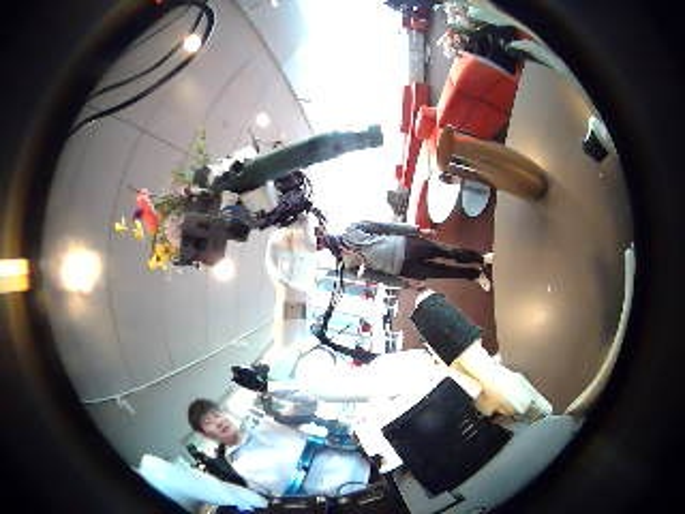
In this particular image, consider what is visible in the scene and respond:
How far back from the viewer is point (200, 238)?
16.8 cm

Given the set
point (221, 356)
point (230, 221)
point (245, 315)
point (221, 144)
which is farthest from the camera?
point (245, 315)

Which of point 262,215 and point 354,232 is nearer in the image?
point 262,215

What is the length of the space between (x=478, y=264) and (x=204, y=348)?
335.2cm

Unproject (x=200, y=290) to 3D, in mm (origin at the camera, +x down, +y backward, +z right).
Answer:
(440, -1516, -1615)

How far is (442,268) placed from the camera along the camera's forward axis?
3.785 ft

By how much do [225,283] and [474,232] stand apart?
10.528ft

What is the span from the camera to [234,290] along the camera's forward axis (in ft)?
6.899

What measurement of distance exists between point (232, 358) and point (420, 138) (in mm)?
4503

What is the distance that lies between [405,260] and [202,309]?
2290 millimetres

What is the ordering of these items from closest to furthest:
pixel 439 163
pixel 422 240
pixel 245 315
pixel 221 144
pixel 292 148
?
pixel 292 148 → pixel 439 163 → pixel 422 240 → pixel 221 144 → pixel 245 315

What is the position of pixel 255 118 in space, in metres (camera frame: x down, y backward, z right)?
(-2.002, -1.794, -1.212)

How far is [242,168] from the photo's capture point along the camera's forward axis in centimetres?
15.7

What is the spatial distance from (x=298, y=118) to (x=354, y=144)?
3981mm

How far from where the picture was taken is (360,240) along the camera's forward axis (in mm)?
1254

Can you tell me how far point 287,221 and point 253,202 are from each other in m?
0.167

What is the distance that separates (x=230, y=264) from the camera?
6.476 ft

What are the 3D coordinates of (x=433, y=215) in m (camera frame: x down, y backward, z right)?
(-0.428, -1.645, 1.096)

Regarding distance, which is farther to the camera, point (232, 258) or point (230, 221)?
point (232, 258)

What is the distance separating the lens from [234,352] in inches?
82.82

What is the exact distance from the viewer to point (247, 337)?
242.6 centimetres

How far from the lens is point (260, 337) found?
9.135 feet

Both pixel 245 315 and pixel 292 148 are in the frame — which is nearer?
pixel 292 148
